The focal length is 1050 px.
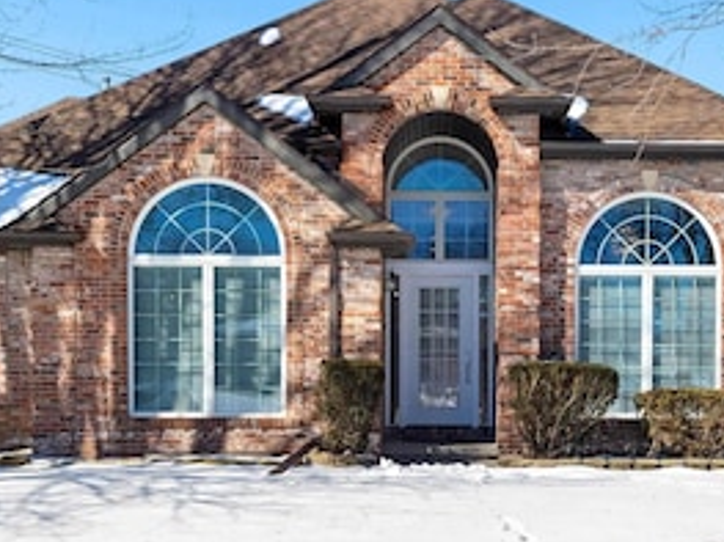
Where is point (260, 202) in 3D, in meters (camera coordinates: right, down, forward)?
(-1.23, -0.84, 12.89)

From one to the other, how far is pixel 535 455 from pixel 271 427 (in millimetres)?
3223

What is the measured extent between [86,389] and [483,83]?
6.21m

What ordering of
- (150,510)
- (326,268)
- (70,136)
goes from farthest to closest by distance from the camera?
1. (70,136)
2. (326,268)
3. (150,510)

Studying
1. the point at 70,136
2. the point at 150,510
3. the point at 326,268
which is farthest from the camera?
the point at 70,136

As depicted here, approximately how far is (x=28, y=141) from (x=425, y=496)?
9.83 meters

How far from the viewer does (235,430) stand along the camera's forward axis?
41.8ft

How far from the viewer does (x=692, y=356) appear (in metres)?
13.5

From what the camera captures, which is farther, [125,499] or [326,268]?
[326,268]

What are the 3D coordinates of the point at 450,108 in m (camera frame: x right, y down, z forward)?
(1.14, -2.08, 13.39)

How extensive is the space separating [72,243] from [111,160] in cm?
111

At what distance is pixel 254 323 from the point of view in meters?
12.9

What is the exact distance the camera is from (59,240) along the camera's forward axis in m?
12.9

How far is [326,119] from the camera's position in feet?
47.1

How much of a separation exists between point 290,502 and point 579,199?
21.4ft

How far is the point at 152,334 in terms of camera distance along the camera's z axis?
42.4 ft

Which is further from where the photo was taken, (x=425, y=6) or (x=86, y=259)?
(x=425, y=6)

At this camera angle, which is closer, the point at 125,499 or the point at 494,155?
the point at 125,499

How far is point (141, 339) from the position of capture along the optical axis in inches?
510

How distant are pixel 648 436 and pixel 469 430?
2578 mm

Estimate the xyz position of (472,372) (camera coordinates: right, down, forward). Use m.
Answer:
(1.58, 1.45, 14.81)

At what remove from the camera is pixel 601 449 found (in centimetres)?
1317

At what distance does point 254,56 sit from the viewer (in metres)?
17.0
